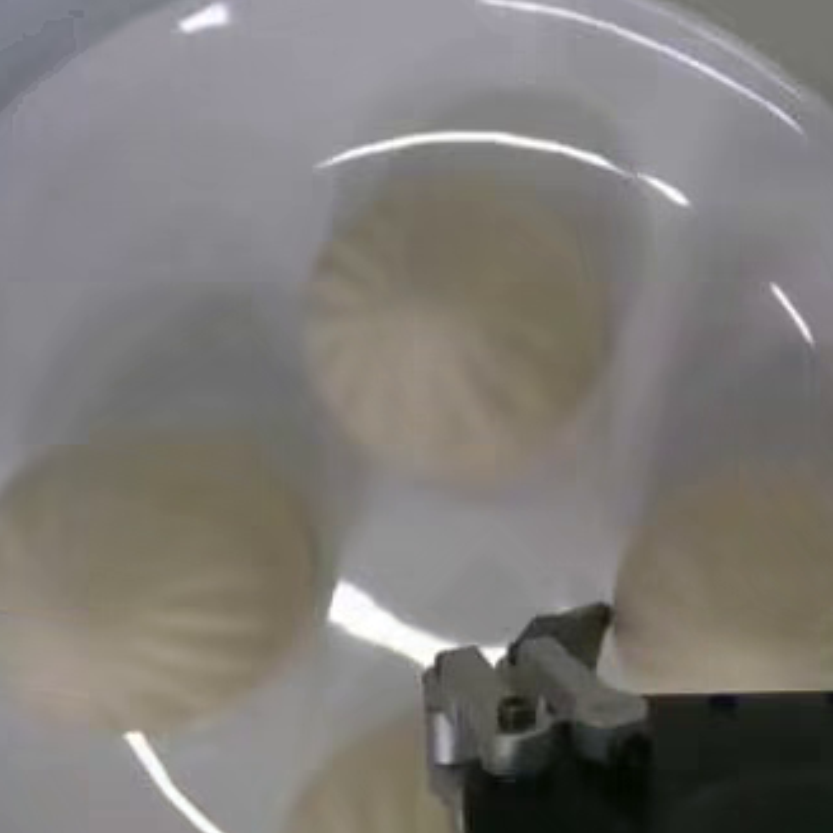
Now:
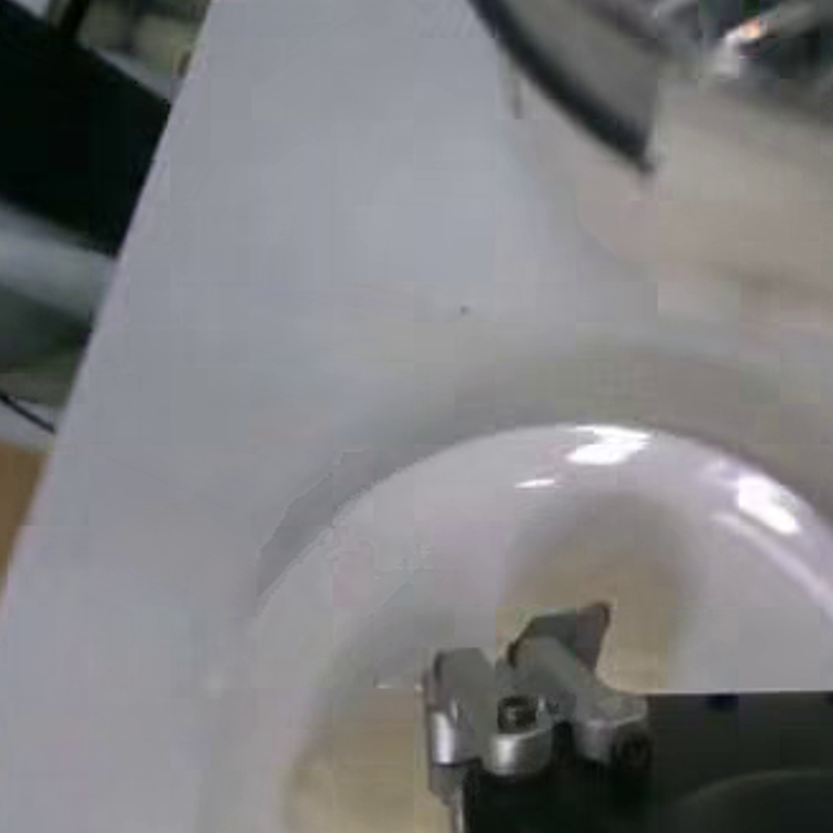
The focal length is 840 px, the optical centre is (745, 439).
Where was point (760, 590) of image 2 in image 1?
[735, 235]
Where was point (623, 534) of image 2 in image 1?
[508, 151]
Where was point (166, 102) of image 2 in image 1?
out of view
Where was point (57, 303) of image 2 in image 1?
out of view
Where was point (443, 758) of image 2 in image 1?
on the gripper
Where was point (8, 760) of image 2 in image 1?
out of view
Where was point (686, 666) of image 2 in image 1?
[626, 359]
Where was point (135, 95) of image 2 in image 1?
out of view
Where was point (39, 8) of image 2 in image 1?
out of view
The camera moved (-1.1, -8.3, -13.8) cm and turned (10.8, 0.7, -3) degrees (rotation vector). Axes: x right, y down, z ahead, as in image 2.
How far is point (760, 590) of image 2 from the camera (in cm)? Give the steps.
Same point in image 1: (735, 235)
Lens distortion: small
Without the rotation = (735, 235) rotated by (-10.8, -0.7, 3) degrees = (731, 397)
Shift in y = 397 - 590 = -193 px
Pixels from centre = 397 - 439 = -42 px
Depth = (focal length · move down - pixels from centre · move ahead) / shift = (840 · (-8.3) - (-42) · (-13.8)) / (-193) = (-6972 - 579.6) / (-193) = -7551.6 / (-193) = 39.1 cm
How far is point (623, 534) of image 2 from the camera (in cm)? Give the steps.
Same point in image 1: (508, 151)
Lens distortion: small
Without the rotation = (508, 151) rotated by (-10.8, -0.7, 3) degrees = (519, 307)
Shift in y = 307 - 534 = -227 px
Pixels from centre = 307 - 439 = -132 px
Depth = (focal length · move down - pixels from centre · move ahead) / shift = (840 · (-8.3) - (-132) · (-13.8)) / (-227) = (-6972 - 1821.6) / (-227) = -8793.6 / (-227) = 38.7 cm
